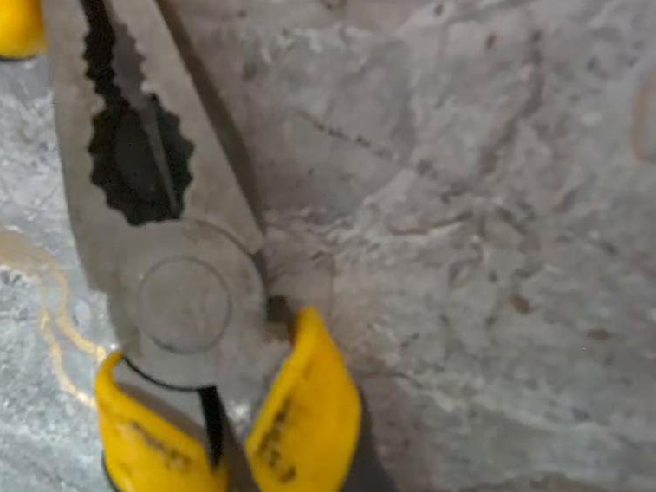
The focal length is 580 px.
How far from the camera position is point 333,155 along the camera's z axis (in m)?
0.083

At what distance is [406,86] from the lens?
8.1 centimetres

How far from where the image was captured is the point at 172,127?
2.86 inches

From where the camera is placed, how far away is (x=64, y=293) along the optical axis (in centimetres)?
9.2

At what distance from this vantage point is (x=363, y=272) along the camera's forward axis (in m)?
0.087

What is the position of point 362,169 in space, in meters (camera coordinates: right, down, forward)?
(0.004, -0.010, 0.084)

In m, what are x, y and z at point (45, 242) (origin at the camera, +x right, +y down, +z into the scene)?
(-0.048, -0.001, 0.090)

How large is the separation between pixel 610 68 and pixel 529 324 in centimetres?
3.1

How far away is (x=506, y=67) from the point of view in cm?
8.0

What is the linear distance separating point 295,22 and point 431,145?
2.4 centimetres

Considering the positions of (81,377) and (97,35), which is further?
(81,377)

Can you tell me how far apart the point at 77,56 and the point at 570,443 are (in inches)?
3.27

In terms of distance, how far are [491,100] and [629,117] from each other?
0.049 ft

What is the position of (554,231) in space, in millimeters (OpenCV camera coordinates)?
(27, -2, 84)

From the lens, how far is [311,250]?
87mm

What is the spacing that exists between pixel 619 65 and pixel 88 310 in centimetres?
8.0

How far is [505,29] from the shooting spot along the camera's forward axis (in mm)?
79

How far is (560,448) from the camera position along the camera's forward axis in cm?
9.1
